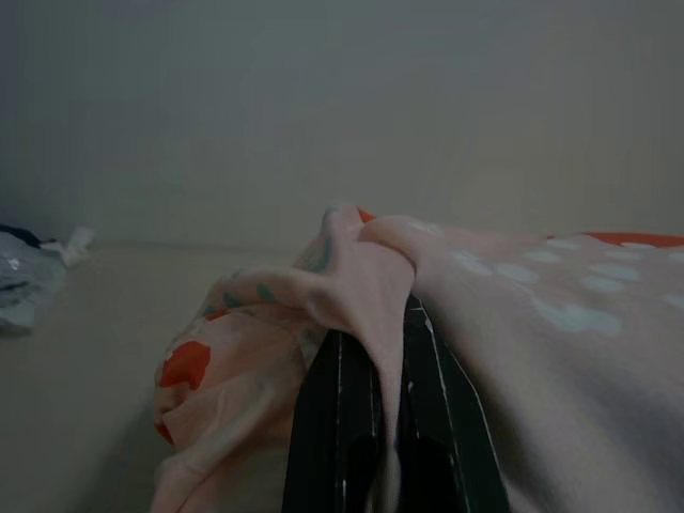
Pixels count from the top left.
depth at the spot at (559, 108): 84.3 cm
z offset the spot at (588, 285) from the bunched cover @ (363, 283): 3.3 cm
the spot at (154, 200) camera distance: 86.1 cm
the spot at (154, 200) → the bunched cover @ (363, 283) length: 86.8 cm
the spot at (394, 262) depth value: 10.7 cm
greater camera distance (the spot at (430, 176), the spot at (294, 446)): The spot at (430, 176)
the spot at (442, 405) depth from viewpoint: 6.7 cm
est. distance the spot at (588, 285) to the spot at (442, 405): 8.0 cm
